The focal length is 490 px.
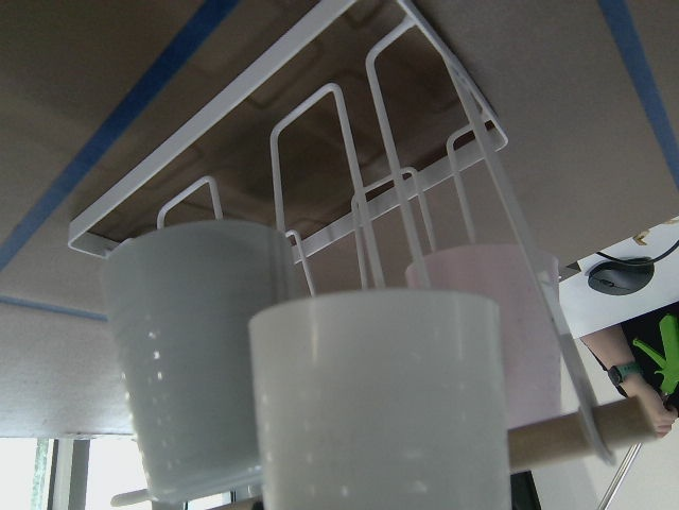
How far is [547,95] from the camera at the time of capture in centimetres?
26.6

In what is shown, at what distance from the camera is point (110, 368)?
1.642 feet

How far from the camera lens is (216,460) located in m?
0.147

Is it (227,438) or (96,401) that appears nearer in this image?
(227,438)

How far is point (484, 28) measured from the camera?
0.725ft

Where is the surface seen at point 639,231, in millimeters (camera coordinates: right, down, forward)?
(263, -20, 431)

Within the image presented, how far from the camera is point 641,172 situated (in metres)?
0.349

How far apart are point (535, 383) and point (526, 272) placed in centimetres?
4.7

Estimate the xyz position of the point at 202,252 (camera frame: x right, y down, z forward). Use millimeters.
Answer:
(-46, 0, 163)

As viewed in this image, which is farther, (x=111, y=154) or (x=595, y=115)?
(x=595, y=115)

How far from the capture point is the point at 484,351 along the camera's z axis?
11.8 cm

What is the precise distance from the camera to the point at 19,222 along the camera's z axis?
0.926 feet

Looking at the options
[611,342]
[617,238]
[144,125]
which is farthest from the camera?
[611,342]

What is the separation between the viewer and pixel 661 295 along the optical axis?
930 millimetres

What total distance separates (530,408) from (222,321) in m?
0.133

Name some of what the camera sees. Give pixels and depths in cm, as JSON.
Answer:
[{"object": "rack", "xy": [212, 120], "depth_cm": 22.5}, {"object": "wooden dowel", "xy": [562, 436], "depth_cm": 15.2}, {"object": "paler cup", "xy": [196, 351], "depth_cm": 15.5}, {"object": "pink cup", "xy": [522, 351], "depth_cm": 20.8}]

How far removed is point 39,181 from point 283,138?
0.130 meters

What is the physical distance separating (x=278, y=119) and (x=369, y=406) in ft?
0.583
